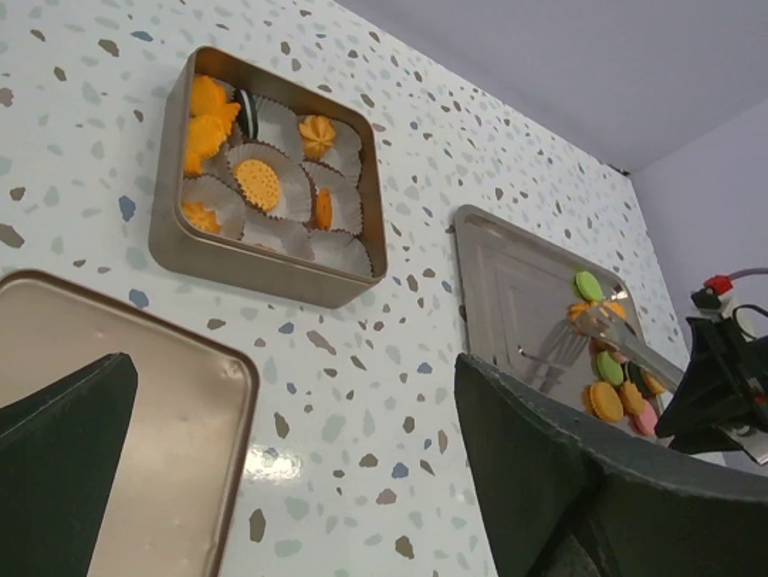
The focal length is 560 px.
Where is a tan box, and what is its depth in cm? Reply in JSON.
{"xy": [182, 247], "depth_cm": 38.9}
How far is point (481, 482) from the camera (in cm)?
12.5
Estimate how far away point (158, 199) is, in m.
0.416
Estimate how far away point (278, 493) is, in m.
0.387
